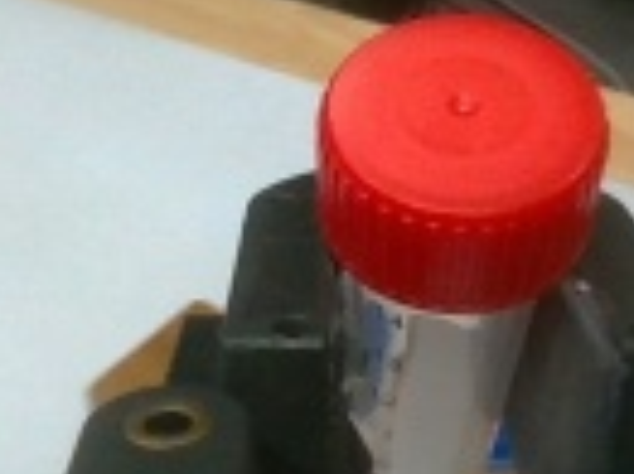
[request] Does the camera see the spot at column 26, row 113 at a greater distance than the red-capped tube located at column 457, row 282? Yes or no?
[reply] yes
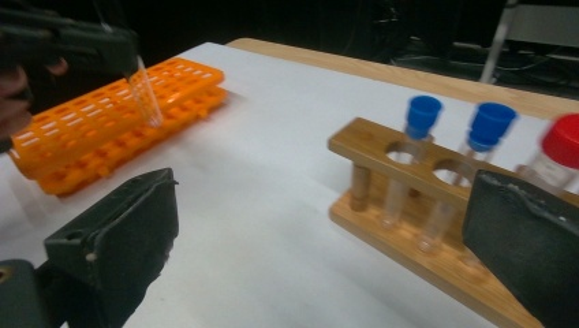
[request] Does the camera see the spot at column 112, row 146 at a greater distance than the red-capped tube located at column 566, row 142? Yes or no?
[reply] yes
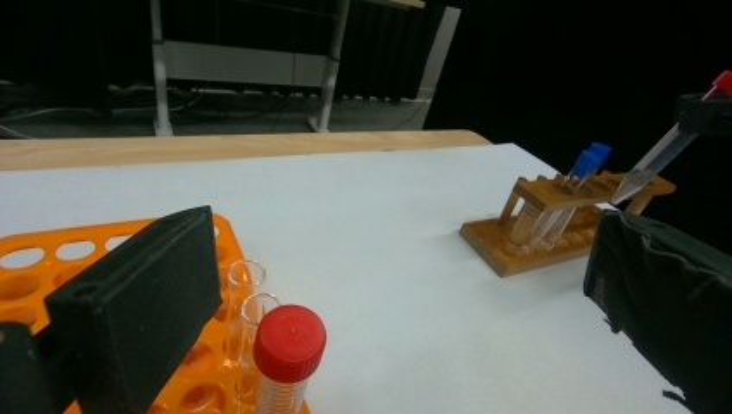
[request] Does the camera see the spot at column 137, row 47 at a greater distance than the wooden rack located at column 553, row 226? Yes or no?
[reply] yes
